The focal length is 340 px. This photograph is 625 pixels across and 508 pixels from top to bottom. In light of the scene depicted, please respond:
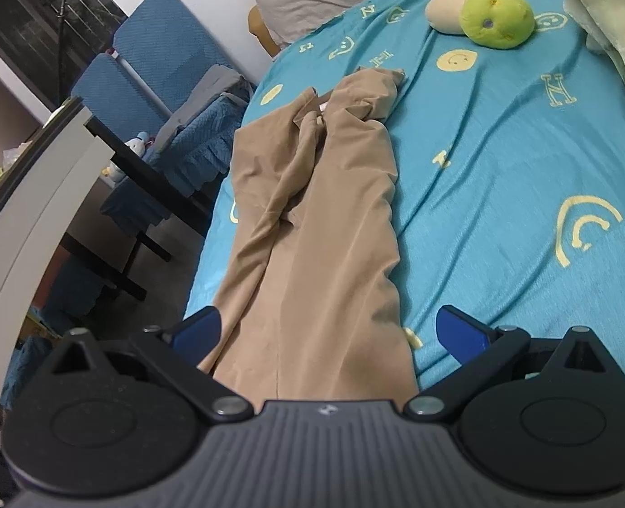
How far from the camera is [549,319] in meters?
0.177

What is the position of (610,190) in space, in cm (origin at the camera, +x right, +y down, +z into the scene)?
(24.9, -4.8, 19.4)

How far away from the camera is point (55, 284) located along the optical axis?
3.926 ft

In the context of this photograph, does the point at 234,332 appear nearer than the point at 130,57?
Yes

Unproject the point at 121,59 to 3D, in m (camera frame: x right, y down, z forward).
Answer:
(-0.907, -0.877, 1.184)

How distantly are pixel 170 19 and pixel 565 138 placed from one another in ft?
4.660

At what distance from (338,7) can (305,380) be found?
0.992 metres

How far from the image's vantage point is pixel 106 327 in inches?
60.88

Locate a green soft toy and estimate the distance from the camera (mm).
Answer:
[496,16], 334 mm

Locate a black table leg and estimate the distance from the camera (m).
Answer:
(111,147), 0.754 m

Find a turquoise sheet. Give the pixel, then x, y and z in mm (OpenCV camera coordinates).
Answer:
(527, 165), at (194, -77, 251)

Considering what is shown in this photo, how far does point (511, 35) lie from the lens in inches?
13.66

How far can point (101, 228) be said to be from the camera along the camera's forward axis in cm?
152.6

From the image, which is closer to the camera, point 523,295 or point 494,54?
point 523,295

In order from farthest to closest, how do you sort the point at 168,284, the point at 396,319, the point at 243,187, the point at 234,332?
the point at 168,284 → the point at 243,187 → the point at 234,332 → the point at 396,319

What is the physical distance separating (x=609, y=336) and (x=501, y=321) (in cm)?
8.0

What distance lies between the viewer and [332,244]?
29.6 cm

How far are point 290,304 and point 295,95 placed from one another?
0.506 metres

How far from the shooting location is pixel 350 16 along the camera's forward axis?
746mm

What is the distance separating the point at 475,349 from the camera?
98 millimetres
